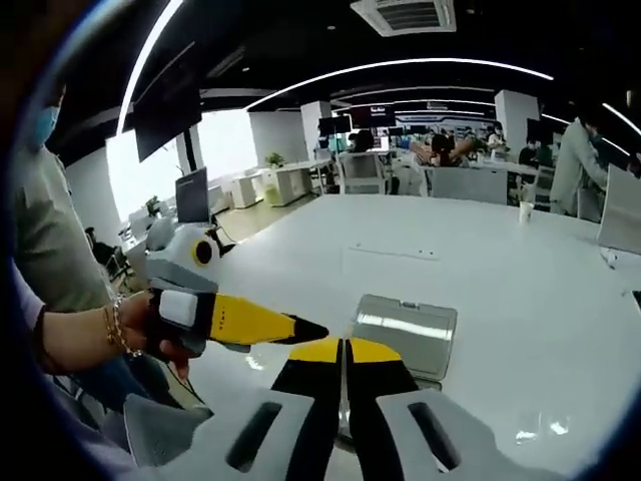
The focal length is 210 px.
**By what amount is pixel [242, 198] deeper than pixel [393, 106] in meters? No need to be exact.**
1.9 meters

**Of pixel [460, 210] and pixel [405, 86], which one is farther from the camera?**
pixel [405, 86]

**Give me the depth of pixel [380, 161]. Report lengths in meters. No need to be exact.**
2.0 meters

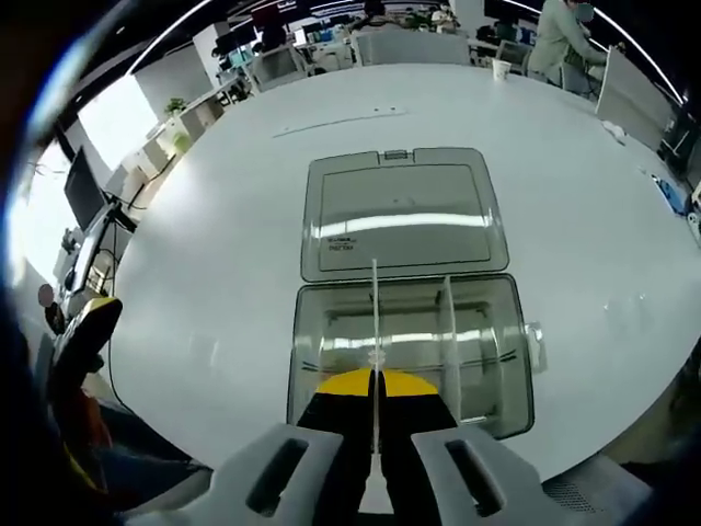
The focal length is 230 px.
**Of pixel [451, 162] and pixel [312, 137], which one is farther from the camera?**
pixel [312, 137]

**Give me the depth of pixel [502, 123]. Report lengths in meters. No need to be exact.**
0.3 meters

